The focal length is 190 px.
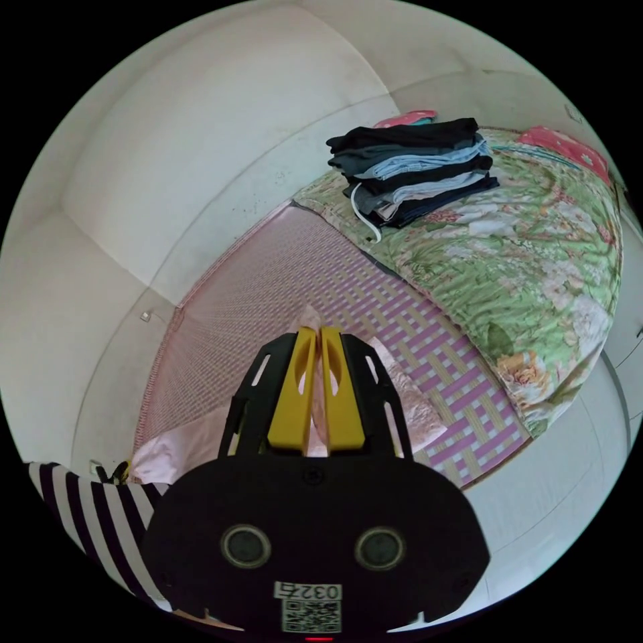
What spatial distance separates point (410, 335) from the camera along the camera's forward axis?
0.33 metres

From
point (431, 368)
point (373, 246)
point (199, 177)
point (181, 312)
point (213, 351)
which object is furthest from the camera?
point (181, 312)

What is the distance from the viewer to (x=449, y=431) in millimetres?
218

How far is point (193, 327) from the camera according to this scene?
1228 mm

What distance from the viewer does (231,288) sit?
110.4 centimetres

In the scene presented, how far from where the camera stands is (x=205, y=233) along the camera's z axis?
4.775 feet

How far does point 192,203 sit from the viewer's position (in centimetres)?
122.2

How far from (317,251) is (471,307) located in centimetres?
59.9

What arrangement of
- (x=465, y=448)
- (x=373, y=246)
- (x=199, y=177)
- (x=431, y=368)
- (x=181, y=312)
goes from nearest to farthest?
(x=465, y=448), (x=431, y=368), (x=373, y=246), (x=199, y=177), (x=181, y=312)

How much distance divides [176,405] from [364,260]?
110.2 cm

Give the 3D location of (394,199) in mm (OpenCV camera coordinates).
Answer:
(178, -322, 380)

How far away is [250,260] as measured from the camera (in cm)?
117.4

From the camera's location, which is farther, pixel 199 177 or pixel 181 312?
pixel 181 312

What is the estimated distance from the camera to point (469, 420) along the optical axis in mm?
209

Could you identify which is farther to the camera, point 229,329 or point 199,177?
point 199,177

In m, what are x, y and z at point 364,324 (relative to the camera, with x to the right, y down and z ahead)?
(0.091, -0.014, 0.408)

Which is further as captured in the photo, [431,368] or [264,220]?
[264,220]

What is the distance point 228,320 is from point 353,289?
2.155 feet

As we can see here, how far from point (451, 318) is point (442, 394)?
12.6 cm

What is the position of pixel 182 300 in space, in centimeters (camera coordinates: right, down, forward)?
(-163.2, -35.3, 184.8)

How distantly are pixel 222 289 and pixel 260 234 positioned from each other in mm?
582

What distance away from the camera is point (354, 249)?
0.58m

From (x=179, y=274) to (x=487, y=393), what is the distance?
239.5 centimetres
